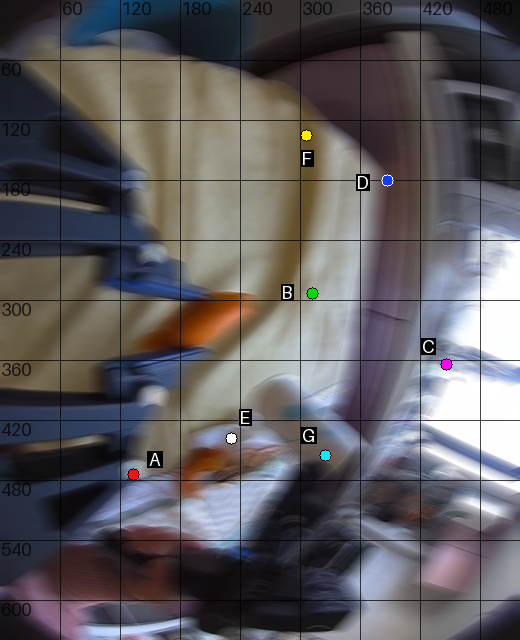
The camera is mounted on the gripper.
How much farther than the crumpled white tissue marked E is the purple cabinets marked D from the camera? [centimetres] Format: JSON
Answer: {"estimate_cm": 17.9}
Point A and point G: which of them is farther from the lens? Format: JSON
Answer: {"estimate": "point G"}
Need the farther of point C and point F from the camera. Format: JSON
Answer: {"estimate": "point C"}
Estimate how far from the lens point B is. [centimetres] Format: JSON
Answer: {"estimate_cm": 26.6}
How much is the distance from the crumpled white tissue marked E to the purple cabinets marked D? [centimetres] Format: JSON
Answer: {"estimate_cm": 55.8}
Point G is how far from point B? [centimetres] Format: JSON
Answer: {"estimate_cm": 17.4}
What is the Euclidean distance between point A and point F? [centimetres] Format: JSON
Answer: {"estimate_cm": 27.3}
